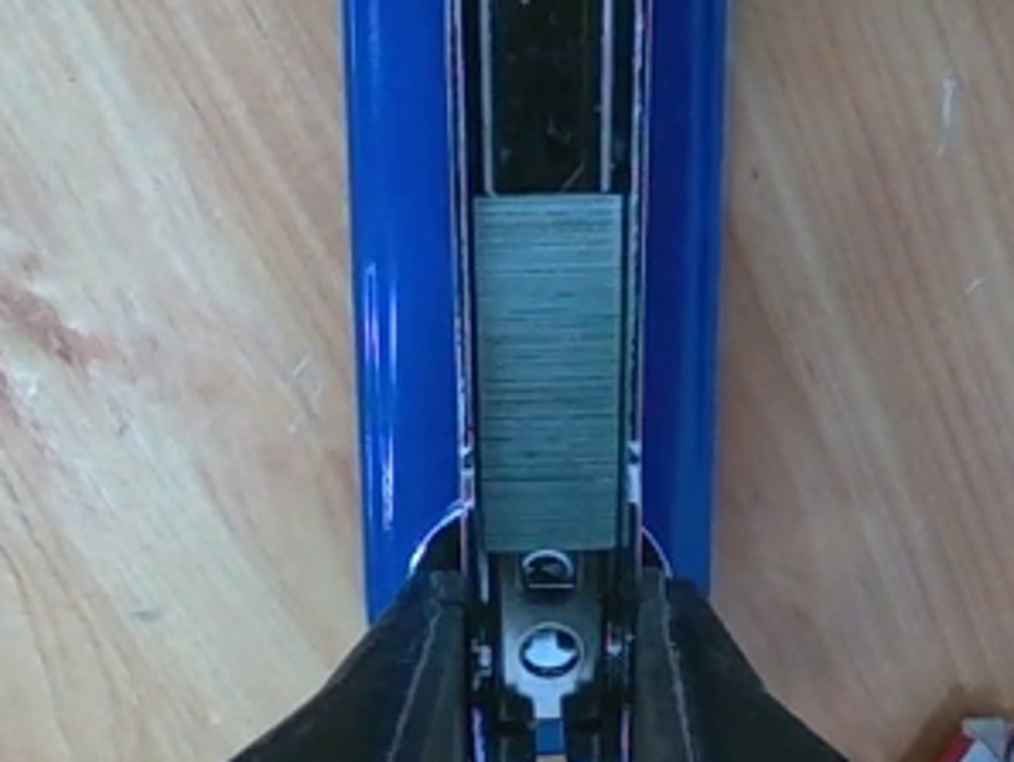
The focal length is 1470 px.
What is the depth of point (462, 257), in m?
0.120
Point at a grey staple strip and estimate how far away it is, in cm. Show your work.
Position in the image: (551, 237)
Edges: (549, 196), (549, 548)
Apparent span = 548 − 196 = 352 px
True span ≈ 3.1 cm
Distance from the camera = focal length × true span / apparent span = 1470 × 3.1 / 352 = 12.9 cm
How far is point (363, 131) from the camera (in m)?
0.132
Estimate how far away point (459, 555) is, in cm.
13.4
